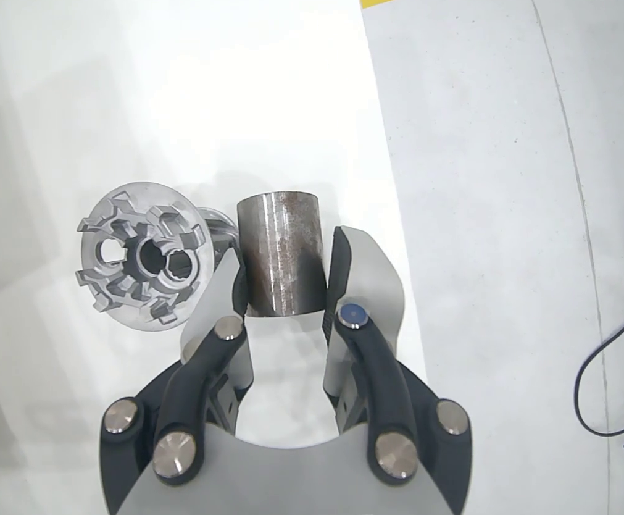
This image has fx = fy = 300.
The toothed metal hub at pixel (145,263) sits 4.5 in from the camera.
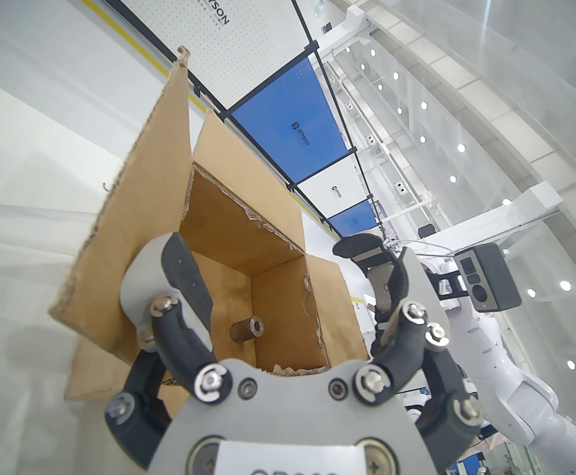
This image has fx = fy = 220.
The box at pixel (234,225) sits 14.5 in from the camera.
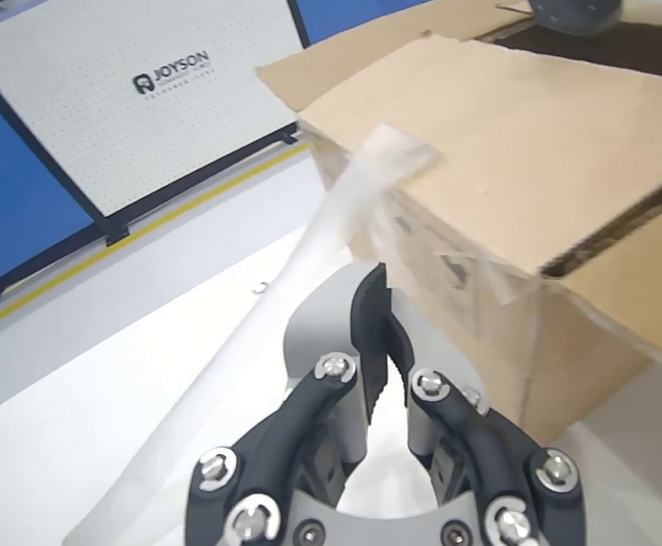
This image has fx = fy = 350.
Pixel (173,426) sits 11.8 in from the camera.
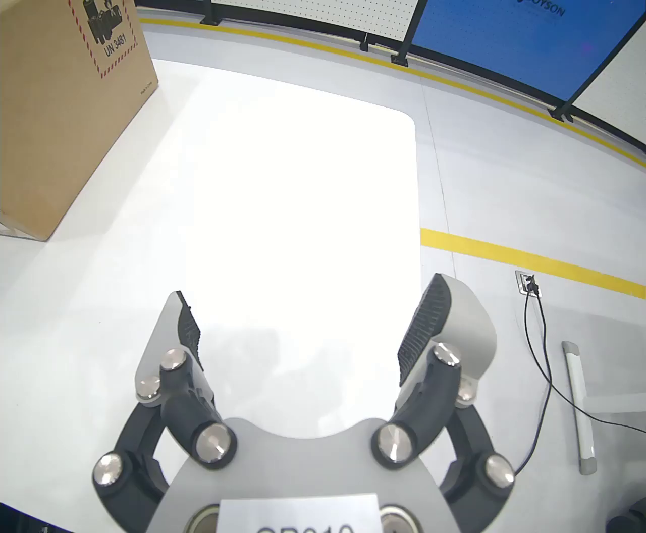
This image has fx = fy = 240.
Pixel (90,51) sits 8.9 in from the camera.
